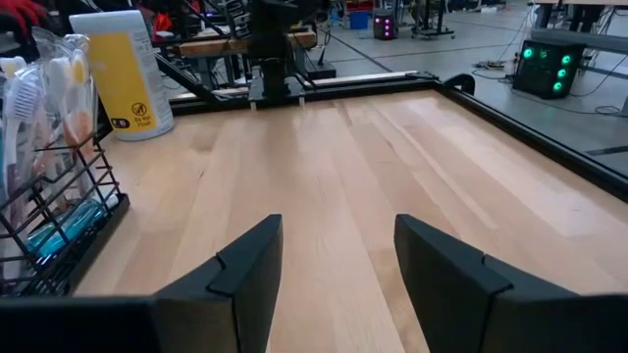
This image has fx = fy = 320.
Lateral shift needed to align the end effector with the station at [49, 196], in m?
left 0.259 meters
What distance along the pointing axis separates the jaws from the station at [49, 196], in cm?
around 17.4 centimeters
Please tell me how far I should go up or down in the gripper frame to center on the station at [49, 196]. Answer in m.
down 0.069 meters
